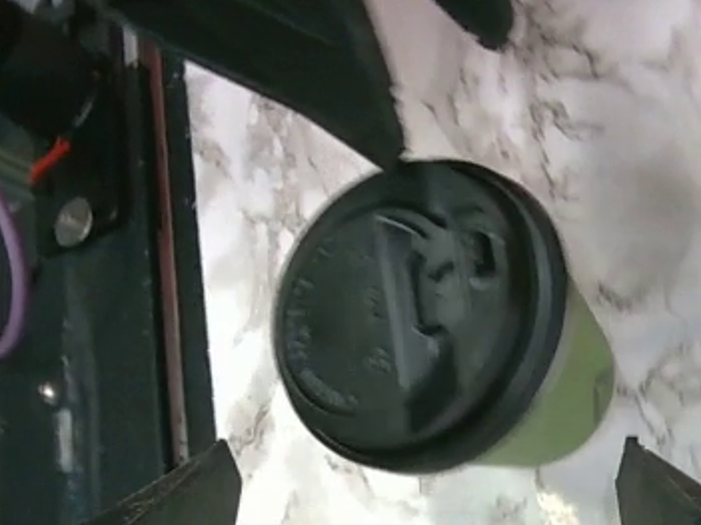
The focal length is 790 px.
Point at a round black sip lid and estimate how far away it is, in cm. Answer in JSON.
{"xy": [422, 294], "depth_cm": 20.5}
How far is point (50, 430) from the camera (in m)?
0.43
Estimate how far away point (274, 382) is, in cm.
37.7
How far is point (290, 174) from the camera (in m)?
0.40
